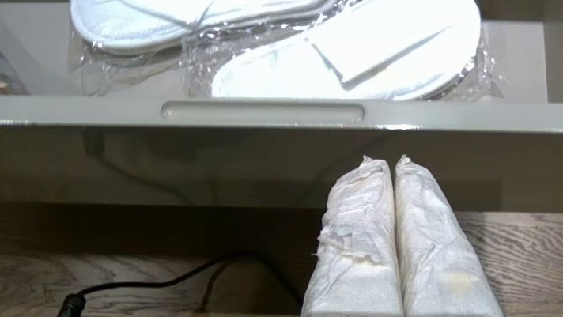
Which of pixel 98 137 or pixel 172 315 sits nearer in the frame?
pixel 98 137

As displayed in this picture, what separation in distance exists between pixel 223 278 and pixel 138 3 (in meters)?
0.508

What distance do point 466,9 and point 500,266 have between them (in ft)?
1.671

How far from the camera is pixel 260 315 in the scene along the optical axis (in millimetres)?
867

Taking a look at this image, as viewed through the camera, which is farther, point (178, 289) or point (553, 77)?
point (178, 289)

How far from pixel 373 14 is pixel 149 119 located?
0.270m

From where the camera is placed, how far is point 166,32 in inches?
21.25

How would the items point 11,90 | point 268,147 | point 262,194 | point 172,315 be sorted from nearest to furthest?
1. point 268,147
2. point 262,194
3. point 11,90
4. point 172,315

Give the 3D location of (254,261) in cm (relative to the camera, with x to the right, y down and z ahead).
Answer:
(-4.7, 18.2, 89.8)

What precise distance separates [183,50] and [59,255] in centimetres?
57.0

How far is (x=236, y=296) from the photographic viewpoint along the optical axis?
88.3cm

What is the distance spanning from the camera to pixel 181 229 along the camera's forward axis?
3.070 ft

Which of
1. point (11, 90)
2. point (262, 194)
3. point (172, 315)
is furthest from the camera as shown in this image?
point (172, 315)

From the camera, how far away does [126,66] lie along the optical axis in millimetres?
568

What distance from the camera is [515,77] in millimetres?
499

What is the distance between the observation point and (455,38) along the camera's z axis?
478mm

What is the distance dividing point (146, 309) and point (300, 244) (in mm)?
288

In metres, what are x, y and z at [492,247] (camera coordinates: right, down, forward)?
(0.360, 0.152, 0.834)

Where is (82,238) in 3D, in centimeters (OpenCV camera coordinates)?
(-35.3, 14.6, 95.6)

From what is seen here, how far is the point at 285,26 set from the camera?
1.768 ft

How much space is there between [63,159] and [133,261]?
1.908 feet

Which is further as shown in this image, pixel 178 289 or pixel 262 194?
pixel 178 289

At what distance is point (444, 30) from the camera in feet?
1.575
